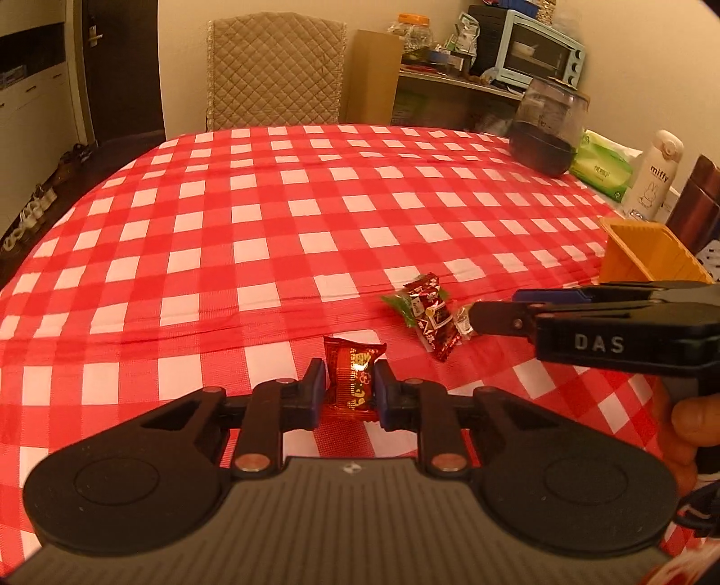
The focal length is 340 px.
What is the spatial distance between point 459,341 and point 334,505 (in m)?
0.18

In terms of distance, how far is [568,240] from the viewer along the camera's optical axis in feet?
1.10

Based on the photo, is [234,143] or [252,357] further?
[234,143]

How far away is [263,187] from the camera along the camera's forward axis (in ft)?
1.09

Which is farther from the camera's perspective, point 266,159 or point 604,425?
point 266,159

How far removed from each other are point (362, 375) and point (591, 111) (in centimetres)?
152.3

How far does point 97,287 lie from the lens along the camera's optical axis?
209 millimetres

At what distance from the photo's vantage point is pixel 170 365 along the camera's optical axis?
0.18 metres

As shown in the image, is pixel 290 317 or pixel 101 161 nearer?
pixel 290 317

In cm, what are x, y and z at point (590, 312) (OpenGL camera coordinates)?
(10.4, -1.3, -11.8)

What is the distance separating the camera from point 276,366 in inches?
7.43

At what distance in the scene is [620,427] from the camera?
171 mm

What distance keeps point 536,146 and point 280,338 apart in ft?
1.67

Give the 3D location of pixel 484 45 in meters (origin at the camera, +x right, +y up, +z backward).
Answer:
(0.498, 0.885, -0.938)

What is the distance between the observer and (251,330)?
203 mm

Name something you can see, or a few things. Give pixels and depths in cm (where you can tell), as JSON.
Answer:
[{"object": "white bottle", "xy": [654, 175]}, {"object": "brown flask", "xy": [699, 207]}, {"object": "green tissue pack", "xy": [601, 168], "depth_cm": 49.3}]

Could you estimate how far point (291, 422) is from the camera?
96 mm

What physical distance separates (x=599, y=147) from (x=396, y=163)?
0.46 m
